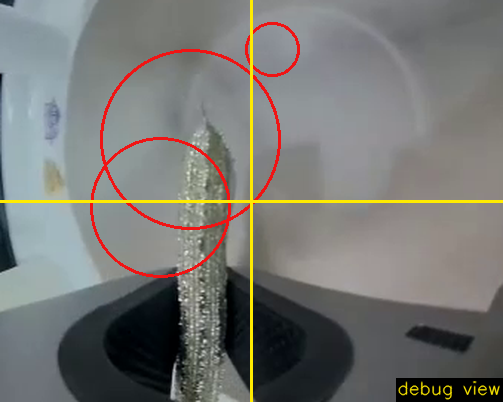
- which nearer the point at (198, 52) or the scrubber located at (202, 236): The scrubber located at (202, 236).
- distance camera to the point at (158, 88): 164 millimeters.
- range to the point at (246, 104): 173 millimeters.
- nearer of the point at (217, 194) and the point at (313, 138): The point at (217, 194).
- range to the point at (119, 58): 133 millimeters.
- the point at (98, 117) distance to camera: 145 millimeters.
